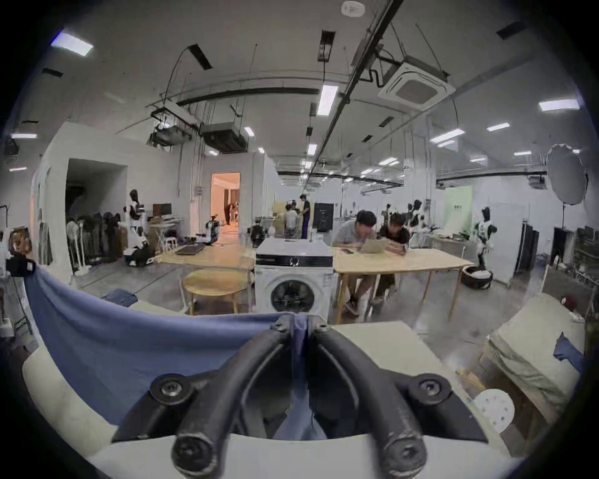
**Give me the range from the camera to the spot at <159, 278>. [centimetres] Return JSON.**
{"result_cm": 230.5}

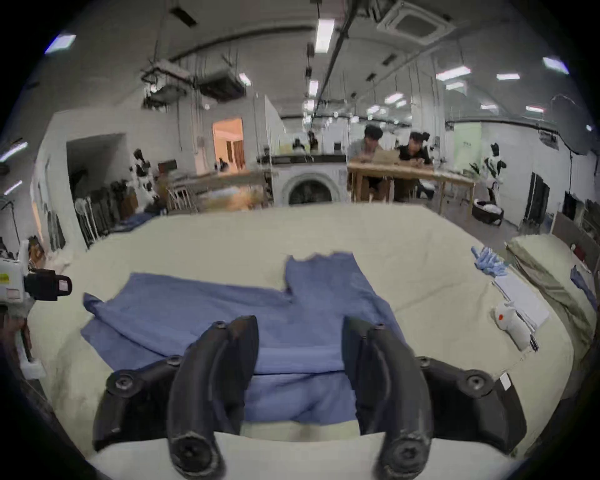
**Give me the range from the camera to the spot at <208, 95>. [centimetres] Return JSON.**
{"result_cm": 365.7}

